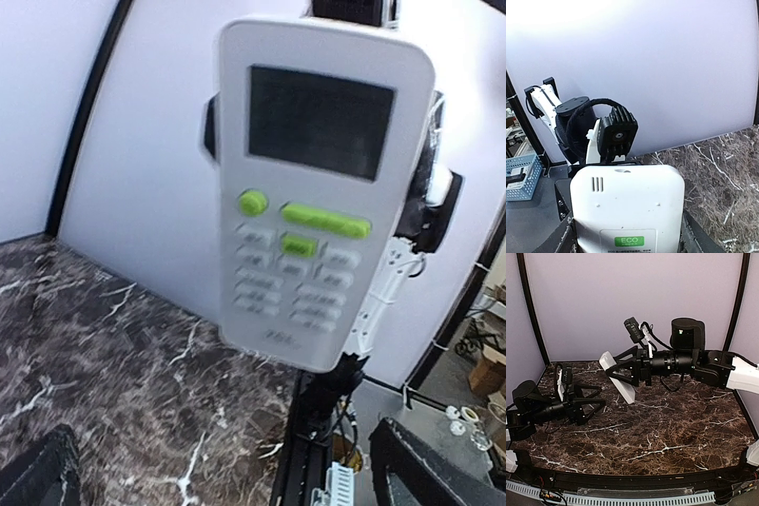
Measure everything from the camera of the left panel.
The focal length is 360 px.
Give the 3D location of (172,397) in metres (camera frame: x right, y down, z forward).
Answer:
(-0.120, 0.221, 0.514)

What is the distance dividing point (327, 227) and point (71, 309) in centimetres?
62.1

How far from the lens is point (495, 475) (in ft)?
1.864

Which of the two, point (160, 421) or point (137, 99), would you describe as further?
point (137, 99)

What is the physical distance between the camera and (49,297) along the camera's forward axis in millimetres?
599

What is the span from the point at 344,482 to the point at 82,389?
412mm

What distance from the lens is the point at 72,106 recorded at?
77.4cm

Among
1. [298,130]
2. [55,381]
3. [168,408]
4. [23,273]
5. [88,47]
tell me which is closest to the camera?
[298,130]

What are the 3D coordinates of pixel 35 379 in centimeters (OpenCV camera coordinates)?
(-29.6, 17.5, 41.3)

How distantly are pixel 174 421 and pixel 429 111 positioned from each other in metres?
0.502

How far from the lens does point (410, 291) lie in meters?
0.761

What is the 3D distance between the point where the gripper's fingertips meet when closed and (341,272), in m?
0.063

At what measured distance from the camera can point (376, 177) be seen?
9.0 centimetres

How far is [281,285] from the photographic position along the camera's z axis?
0.405 feet

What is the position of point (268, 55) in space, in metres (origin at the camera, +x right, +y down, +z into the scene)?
(0.005, -0.047, 0.078)

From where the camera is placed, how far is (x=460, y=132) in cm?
66.7

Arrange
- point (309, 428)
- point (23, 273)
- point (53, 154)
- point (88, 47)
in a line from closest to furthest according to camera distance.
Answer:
point (309, 428), point (23, 273), point (88, 47), point (53, 154)

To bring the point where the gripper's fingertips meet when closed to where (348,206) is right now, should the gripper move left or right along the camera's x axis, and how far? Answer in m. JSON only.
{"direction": "right", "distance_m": 0.033}

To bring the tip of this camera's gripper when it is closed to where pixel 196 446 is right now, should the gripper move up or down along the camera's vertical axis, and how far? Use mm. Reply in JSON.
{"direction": "down", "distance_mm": 209}

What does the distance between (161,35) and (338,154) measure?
86.0 cm

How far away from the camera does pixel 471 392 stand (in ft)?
9.813

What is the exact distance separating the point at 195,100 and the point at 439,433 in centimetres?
94.1

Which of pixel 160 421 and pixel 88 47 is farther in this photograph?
pixel 88 47

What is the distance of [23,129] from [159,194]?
359mm

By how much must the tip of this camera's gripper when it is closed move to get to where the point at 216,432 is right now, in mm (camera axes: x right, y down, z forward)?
(-42, 207, 391)

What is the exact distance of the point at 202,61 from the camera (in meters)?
0.747

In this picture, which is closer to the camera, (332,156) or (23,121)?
(332,156)
